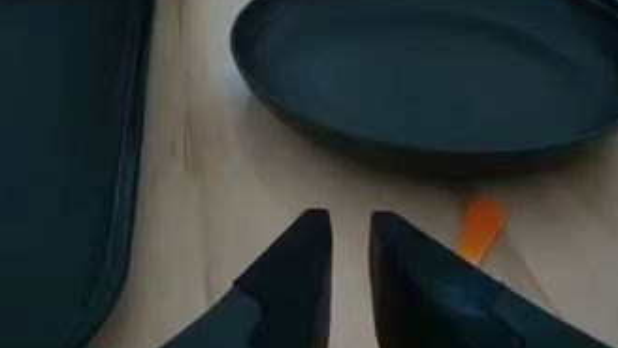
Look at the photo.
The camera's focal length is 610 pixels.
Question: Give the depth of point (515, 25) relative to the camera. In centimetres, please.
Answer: It's roughly 45.4 cm from the lens.

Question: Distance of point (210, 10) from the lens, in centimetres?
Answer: About 49.8 cm from the camera.

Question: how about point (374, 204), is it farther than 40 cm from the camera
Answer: No

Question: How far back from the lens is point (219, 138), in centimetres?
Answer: Somewhere near 35.6 cm.

